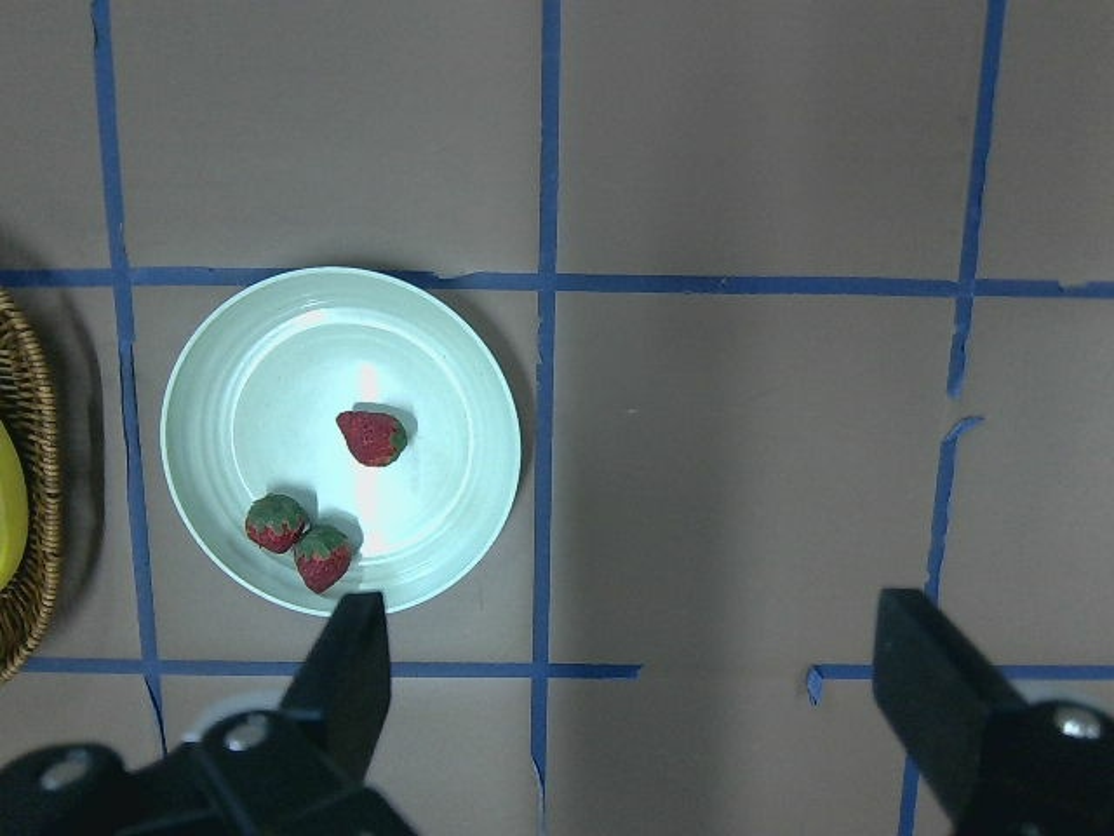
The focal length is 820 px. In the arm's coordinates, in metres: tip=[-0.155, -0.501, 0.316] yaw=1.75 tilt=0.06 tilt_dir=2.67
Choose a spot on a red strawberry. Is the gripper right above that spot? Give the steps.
Red strawberry: pixel (373, 434)
Going straight down, the gripper lands at: (583, 396)
Error right in the picture ≈ -0.114 m
Error up in the picture ≈ -0.015 m
Picture right, in the arm's axes = (cos(yaw), sin(yaw)) = (cos(1.75), sin(1.75)) = (-0.178, 0.984)
Picture up, in the arm's axes = (-sin(yaw), cos(yaw)) = (-0.984, -0.178)
Move = error right × picture right + error up × picture up = -0.114 × (-0.178, 0.984) + (-0.015) × (-0.984, -0.178) = (0.035, -0.110) m
Goal = tip + move = (-0.155, -0.501) + (0.035, -0.110) = (-0.120, -0.611) m
Distance to move = √(0.035² + (-0.110)²) = 0.115 m
Lined up (within 0.02 m)? 0.115 ≥ 0.02, so no
